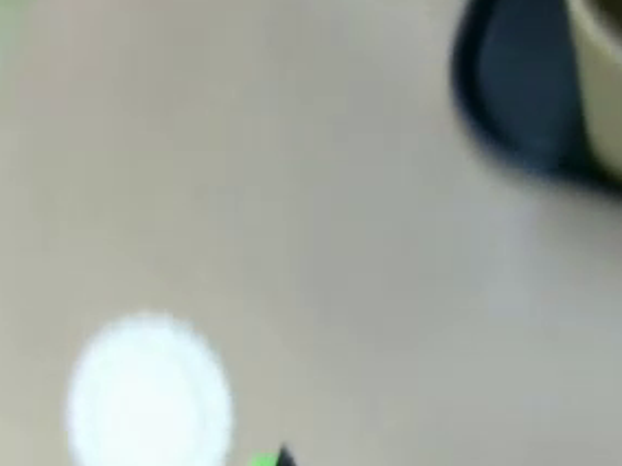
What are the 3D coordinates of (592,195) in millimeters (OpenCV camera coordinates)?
(136, -18, 370)

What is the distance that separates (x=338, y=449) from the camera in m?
0.39

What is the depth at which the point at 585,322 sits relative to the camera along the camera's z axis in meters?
0.36

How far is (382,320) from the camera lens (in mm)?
391

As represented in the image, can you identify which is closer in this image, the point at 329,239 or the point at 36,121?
the point at 329,239

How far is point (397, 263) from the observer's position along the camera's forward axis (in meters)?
0.39

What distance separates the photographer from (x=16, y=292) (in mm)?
459

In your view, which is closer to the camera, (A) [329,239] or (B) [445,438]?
(B) [445,438]

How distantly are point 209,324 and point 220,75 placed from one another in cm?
13.8

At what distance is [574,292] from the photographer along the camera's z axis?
365 mm

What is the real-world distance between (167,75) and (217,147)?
0.190 feet

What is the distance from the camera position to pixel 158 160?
0.44m

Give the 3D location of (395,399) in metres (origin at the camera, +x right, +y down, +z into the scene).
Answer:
(0.040, 0.081, 0.382)

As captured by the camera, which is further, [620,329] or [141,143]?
[141,143]

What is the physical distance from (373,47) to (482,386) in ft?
0.61

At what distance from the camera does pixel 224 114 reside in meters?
0.44

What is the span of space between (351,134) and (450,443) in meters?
0.17

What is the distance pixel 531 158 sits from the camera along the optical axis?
14.80 inches

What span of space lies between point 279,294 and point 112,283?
100 mm

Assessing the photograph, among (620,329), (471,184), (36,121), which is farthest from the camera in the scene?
(36,121)

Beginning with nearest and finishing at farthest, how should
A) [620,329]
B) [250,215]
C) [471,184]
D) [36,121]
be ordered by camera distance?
[620,329] → [471,184] → [250,215] → [36,121]

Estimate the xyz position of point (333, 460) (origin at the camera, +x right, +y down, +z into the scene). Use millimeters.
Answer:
(9, 113, 386)

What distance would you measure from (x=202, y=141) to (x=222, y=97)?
0.03 m
